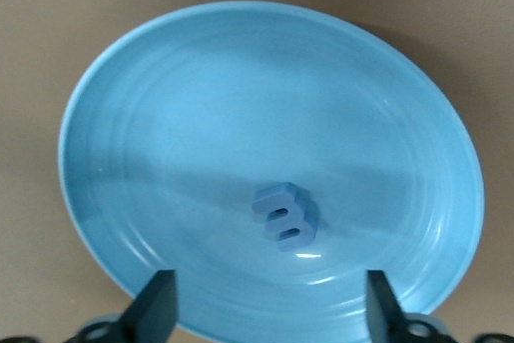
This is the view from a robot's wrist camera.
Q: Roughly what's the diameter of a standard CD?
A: A standard CD is about 120 mm across.
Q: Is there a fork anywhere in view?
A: No, no fork.
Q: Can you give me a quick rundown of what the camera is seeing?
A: A light blue plate sits on a plain tan surface and fills most of the view. A small blue piece with two slots and stepped edges is lying on it, a bit below the middle. Dark gripper fingers poke in from the bottom of the frame.
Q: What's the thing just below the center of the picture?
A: It's a small blue block-like piece with two slots in it and stepped edges.
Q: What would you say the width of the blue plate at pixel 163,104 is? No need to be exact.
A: 19 cm
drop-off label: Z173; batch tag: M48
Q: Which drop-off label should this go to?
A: Z173
